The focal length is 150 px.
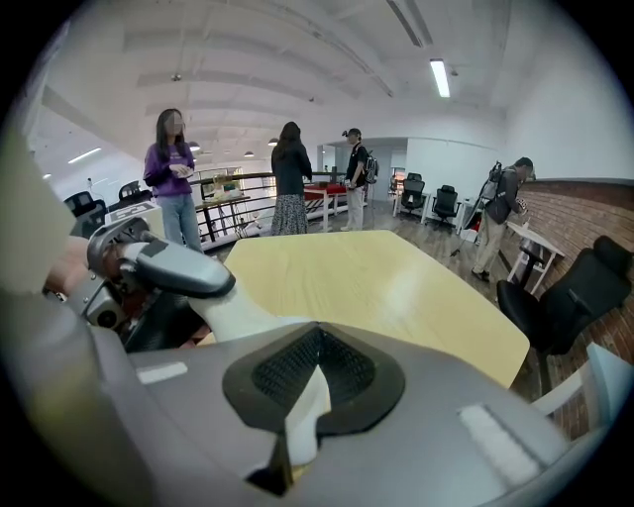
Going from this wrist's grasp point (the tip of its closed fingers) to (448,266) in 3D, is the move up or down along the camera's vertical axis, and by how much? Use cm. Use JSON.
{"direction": "down", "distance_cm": 17.8}

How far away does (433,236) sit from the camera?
8.366 feet

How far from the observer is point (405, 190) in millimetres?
3212

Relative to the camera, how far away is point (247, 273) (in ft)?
1.06

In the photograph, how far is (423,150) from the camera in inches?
119.09

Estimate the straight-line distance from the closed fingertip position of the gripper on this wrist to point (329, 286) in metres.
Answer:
0.20

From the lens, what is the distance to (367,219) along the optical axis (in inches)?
134.39

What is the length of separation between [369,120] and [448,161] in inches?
102.91

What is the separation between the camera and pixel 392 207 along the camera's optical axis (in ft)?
15.54

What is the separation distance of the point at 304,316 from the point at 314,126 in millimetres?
6961

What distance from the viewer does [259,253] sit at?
405 mm

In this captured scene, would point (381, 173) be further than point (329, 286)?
Yes

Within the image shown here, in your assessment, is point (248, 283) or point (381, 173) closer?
point (248, 283)

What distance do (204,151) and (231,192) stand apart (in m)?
6.80

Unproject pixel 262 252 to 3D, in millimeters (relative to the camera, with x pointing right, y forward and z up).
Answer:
(-173, 415, -8)

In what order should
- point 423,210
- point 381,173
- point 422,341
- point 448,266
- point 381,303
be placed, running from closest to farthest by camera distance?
1. point 422,341
2. point 381,303
3. point 448,266
4. point 423,210
5. point 381,173

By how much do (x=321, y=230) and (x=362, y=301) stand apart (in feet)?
7.95

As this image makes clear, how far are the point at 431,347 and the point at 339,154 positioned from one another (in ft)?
21.29

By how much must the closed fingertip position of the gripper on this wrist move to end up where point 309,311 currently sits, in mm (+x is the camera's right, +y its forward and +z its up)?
(-14, 138, -54)

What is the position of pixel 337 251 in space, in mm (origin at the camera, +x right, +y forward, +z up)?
(47, 434, -5)

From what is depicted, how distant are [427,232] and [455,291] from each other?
3115 mm

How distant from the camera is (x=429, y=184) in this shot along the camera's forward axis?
3.25m

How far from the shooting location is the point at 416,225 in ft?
10.19

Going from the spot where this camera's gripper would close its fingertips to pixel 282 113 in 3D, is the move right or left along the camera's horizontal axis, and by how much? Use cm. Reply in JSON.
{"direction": "left", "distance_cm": 148.8}

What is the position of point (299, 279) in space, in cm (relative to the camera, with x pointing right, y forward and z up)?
(-4.7, 31.7, -6.6)

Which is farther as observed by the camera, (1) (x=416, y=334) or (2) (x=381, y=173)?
(2) (x=381, y=173)

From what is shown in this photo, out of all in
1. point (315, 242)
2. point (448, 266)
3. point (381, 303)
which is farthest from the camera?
point (448, 266)
